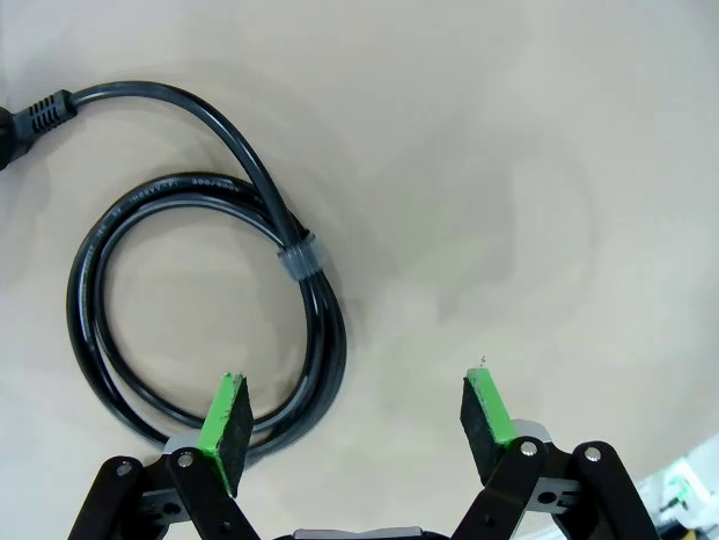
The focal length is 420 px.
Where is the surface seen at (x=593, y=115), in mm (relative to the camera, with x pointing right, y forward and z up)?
(107, 163, 71)

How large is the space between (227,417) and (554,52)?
0.633 ft

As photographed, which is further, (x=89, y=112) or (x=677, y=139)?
(x=677, y=139)

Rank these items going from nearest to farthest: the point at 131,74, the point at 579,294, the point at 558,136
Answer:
the point at 131,74
the point at 558,136
the point at 579,294

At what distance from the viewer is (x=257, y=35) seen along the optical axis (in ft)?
0.474

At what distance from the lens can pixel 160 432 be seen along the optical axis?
0.186 m

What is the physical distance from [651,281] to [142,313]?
258 mm

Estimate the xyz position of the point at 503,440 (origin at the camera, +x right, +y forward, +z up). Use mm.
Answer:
(41, 109, -49)

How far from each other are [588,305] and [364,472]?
0.147 metres

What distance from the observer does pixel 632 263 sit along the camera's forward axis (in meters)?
0.186

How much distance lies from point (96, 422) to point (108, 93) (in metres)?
0.169

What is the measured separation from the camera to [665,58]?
156 millimetres

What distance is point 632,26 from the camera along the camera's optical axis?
0.494ft

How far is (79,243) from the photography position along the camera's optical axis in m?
0.161

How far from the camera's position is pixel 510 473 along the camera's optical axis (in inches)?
3.65

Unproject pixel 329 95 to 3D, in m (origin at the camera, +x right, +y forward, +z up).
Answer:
(-0.012, 0.154, 0.068)

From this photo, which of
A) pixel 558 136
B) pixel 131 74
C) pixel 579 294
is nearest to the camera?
pixel 131 74

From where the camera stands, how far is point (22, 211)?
15.3 centimetres

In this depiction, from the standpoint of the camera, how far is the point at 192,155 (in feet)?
0.512

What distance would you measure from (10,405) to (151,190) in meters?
0.178

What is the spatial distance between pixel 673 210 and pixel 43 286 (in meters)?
0.327

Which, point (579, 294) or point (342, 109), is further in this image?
point (579, 294)

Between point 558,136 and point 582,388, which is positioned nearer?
point 558,136
